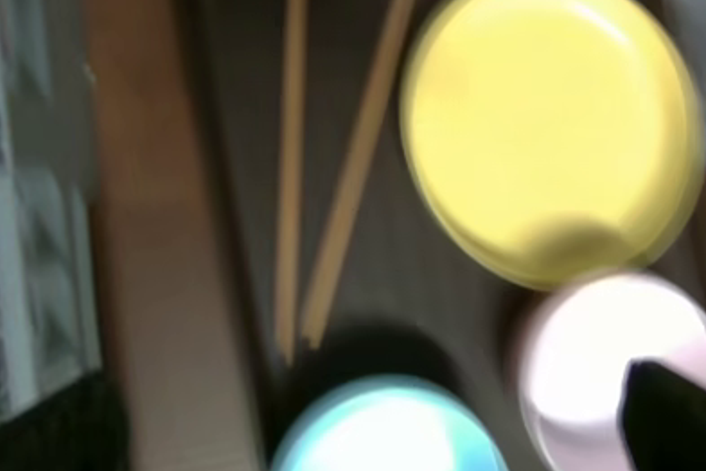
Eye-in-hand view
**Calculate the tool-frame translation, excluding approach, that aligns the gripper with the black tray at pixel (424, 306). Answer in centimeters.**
right by 3.6 cm, down by 14.1 cm

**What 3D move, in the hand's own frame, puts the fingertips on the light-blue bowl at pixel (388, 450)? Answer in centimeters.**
right by 1.5 cm, down by 20.6 cm, forward by 16.1 cm

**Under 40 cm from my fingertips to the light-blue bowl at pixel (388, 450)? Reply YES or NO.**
YES

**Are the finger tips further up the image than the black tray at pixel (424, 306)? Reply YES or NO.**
NO

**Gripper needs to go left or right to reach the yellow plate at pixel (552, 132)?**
right

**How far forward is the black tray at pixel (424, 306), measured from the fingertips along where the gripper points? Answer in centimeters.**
20.8 cm

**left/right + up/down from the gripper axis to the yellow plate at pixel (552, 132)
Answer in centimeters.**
right by 11.7 cm, down by 5.6 cm

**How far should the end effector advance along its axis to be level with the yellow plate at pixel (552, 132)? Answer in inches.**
10.7 in

